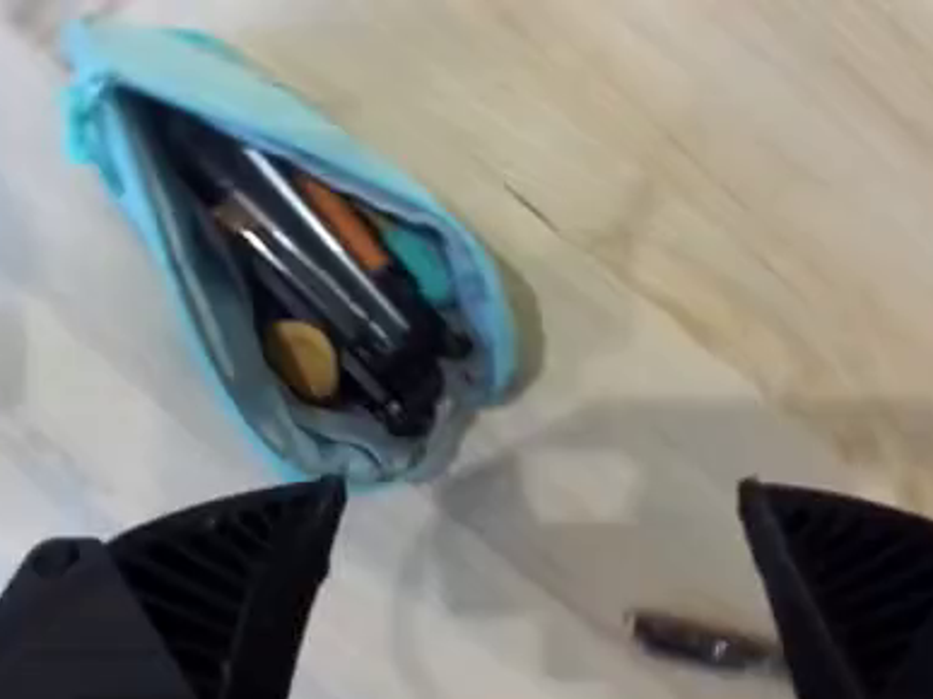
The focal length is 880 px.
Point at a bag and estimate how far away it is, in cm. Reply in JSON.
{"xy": [141, 63], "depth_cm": 36.3}
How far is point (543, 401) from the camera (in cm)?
42.3
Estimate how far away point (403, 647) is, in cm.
42.7
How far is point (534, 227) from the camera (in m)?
0.421
